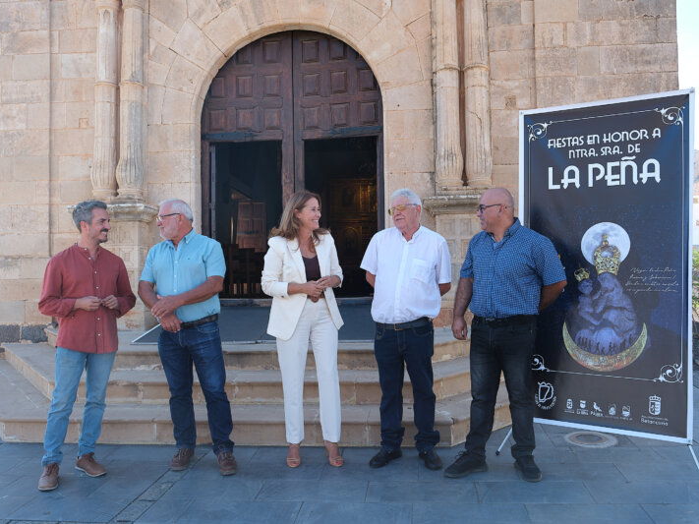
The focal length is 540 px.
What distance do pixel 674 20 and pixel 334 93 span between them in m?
4.19

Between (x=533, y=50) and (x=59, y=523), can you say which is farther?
(x=533, y=50)

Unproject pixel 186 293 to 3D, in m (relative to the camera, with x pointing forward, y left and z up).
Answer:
(3.77, 1.12, -0.22)

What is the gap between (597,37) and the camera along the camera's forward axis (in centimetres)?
647

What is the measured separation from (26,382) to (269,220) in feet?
21.8

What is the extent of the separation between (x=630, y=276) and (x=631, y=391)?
81 cm

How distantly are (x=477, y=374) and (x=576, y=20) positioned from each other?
4.97 m

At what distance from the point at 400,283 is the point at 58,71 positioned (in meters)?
5.98

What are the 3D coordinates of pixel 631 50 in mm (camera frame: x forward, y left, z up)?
(6398, -3358, 2516)

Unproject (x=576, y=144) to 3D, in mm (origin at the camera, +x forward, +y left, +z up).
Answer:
(3940, -1661, 862)

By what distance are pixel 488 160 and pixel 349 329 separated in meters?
2.55

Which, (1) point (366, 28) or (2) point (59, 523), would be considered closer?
(2) point (59, 523)

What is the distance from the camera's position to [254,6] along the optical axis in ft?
23.0

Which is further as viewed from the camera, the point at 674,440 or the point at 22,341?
the point at 22,341

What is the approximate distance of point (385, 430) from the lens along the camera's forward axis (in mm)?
3919

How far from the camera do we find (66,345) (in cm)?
374

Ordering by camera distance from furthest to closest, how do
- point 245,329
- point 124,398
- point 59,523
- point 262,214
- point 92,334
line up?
point 262,214, point 245,329, point 124,398, point 92,334, point 59,523

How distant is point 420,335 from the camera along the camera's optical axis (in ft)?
12.5

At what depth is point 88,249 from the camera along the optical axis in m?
3.89

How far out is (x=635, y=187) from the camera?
3731 millimetres

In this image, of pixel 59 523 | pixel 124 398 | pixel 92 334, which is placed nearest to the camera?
pixel 59 523

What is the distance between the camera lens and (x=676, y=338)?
3.60 m

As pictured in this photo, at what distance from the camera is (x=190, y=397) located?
401 cm
